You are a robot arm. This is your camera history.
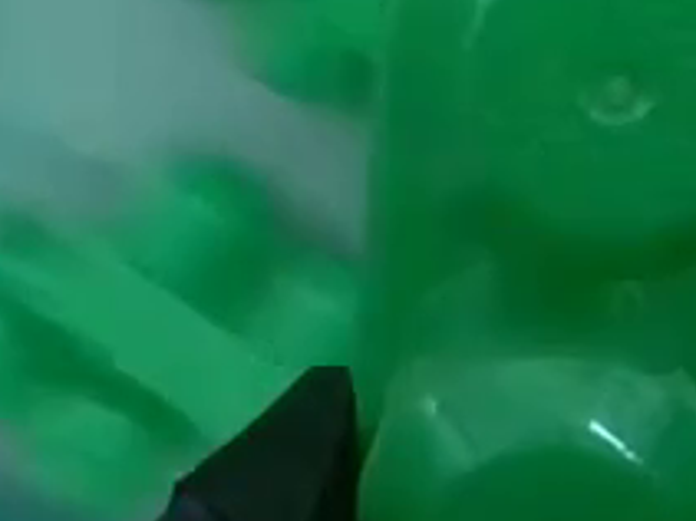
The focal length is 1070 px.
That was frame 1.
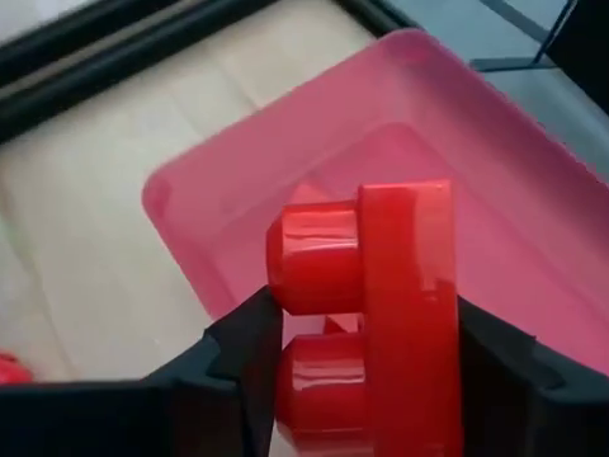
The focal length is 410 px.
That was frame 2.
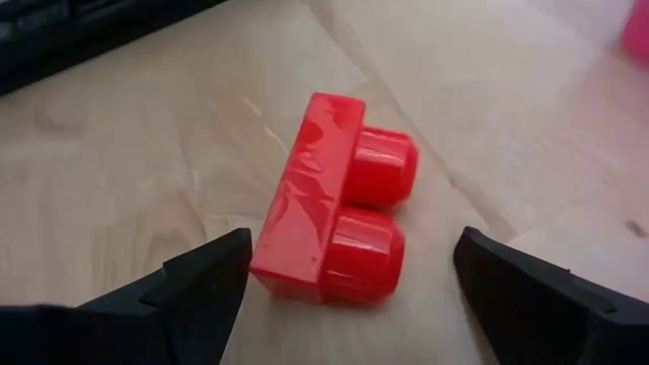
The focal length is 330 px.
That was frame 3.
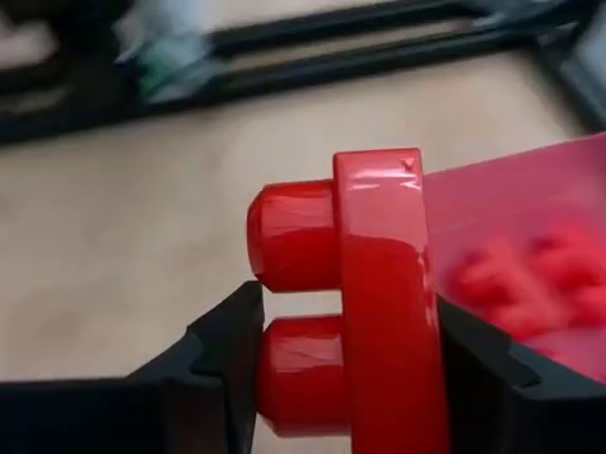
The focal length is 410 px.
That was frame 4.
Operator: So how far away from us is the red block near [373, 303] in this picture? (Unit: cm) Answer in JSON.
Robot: {"answer_cm": 7.9}
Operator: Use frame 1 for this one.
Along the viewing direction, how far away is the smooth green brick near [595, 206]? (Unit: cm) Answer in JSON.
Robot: {"answer_cm": 7.1}
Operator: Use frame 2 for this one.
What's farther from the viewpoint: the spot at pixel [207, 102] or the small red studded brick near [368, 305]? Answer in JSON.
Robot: {"answer": "spot at pixel [207, 102]"}
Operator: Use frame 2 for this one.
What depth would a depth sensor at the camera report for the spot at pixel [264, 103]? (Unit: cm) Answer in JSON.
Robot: {"answer_cm": 31.6}
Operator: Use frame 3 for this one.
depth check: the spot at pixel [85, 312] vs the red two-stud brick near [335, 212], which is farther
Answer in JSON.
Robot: {"answer": "red two-stud brick near [335, 212]"}
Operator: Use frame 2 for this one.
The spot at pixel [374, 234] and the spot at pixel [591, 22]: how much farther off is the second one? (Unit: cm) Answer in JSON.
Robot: {"answer_cm": 112.1}
